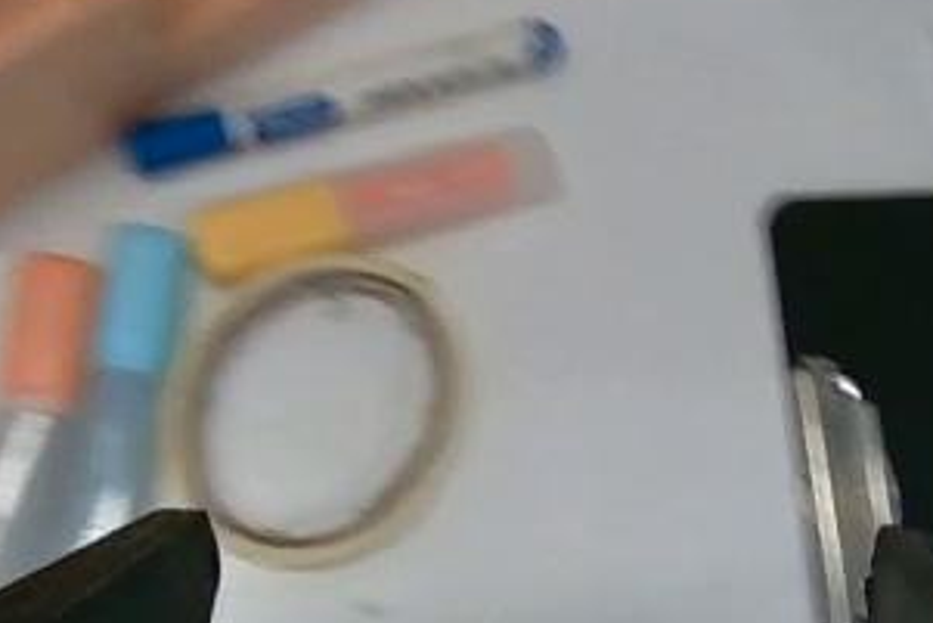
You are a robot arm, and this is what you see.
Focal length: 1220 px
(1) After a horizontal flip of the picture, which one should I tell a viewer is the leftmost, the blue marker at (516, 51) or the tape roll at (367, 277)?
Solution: the blue marker
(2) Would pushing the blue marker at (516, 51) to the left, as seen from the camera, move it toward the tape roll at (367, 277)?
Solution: yes
